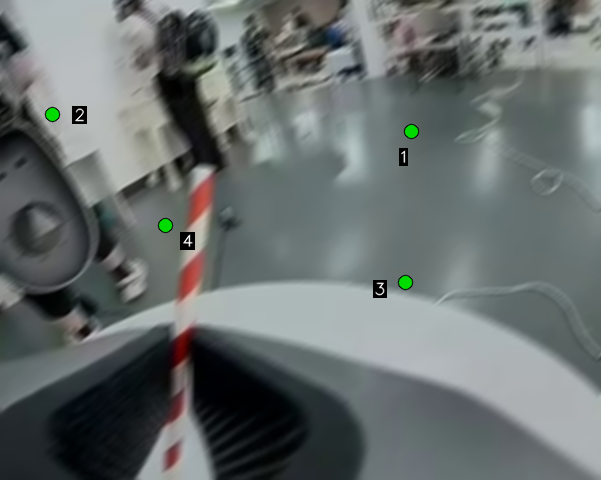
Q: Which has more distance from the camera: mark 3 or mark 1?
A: mark 1
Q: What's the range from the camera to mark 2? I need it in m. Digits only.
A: 1.41
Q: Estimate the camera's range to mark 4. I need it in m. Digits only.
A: 1.83
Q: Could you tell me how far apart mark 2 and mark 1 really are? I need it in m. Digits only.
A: 2.64
